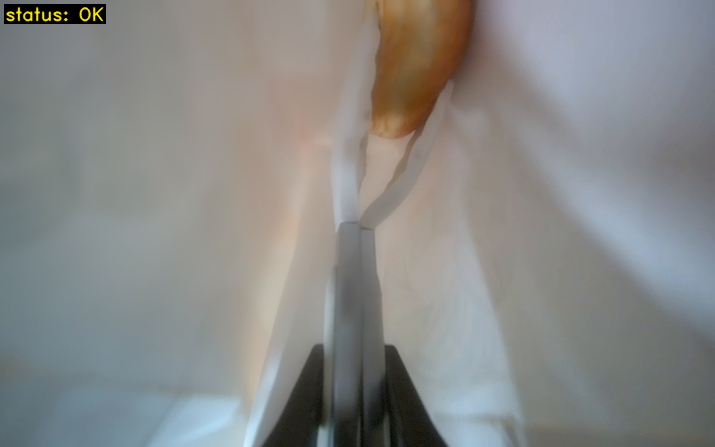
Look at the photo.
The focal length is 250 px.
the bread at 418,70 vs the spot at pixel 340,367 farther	bread at 418,70
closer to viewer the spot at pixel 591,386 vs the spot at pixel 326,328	spot at pixel 326,328
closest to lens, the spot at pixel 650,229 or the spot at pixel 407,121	spot at pixel 650,229
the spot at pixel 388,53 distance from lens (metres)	0.122
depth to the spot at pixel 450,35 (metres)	0.121
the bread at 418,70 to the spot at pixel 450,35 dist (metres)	0.020
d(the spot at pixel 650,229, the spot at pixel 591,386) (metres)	0.083
